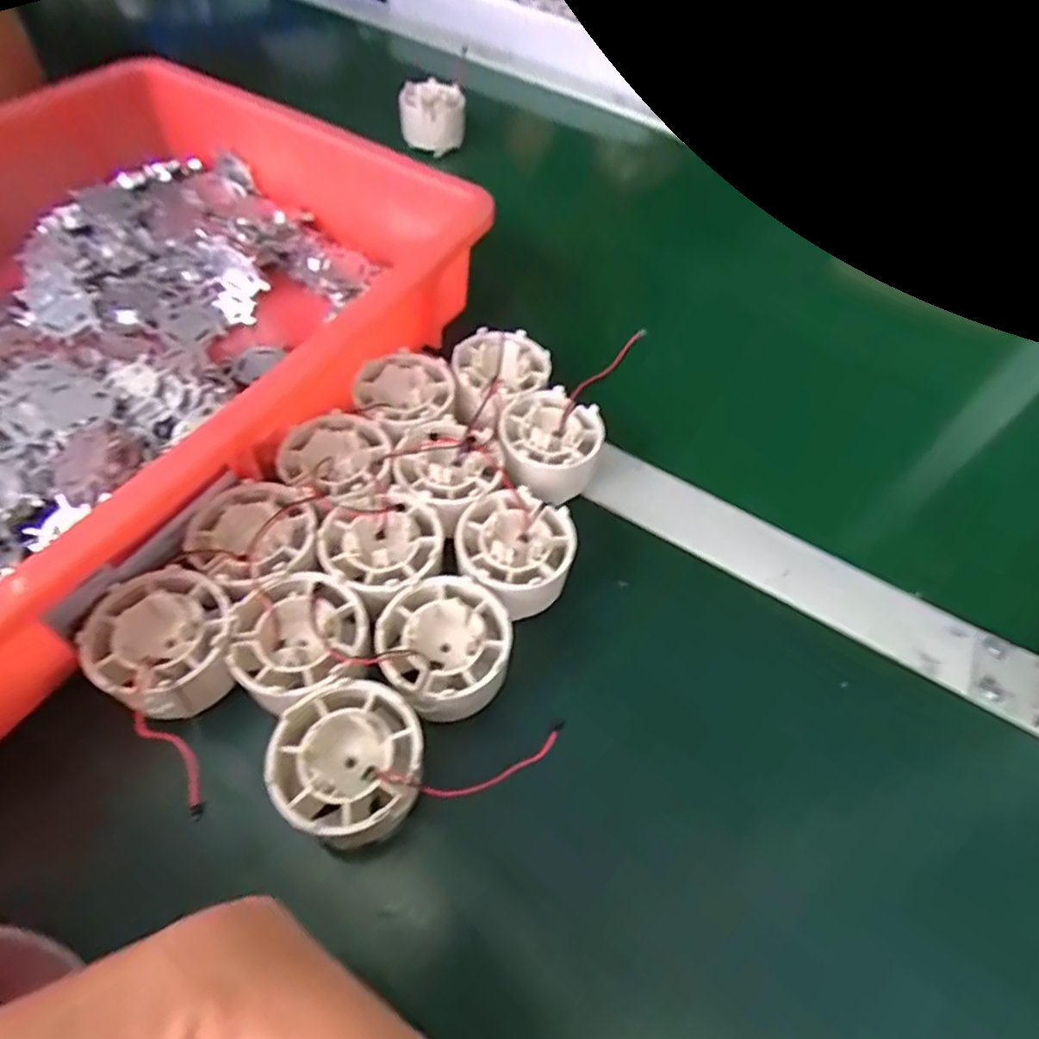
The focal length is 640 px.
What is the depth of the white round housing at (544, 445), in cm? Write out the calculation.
Edge pixels: (557, 385), (557, 506)
Actual span ~ 6.3 cm
Apparent span = 506 - 385 = 121 px
Distance = focal length * actual span / apparent span = 640 * 6.3 / 121 = 33.3 cm
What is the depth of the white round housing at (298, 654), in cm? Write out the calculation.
Edge pixels: (229, 671), (364, 607)
Actual span ~ 6.0 cm
Apparent span = sqrt((364 - 229)**2 + (671 - 607)**2) = 149 px
Distance = focal length * actual span / apparent span = 640 * 6.0 / 149 = 25.8 cm
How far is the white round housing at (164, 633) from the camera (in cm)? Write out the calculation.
Edge pixels: (74, 642), (226, 642)
Actual span ~ 6.0 cm
Apparent span = 226 - 74 = 152 px
Distance = focal length * actual span / apparent span = 640 * 6.0 / 152 = 25.3 cm
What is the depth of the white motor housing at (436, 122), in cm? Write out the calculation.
Edge pixels: (431, 76), (432, 156)
Actual span ~ 6.6 cm
Apparent span = sqrt((432 - 431)**2 + (156 - 76)**2) = 80 px
Distance = focal length * actual span / apparent span = 640 * 6.6 / 80 = 52.8 cm
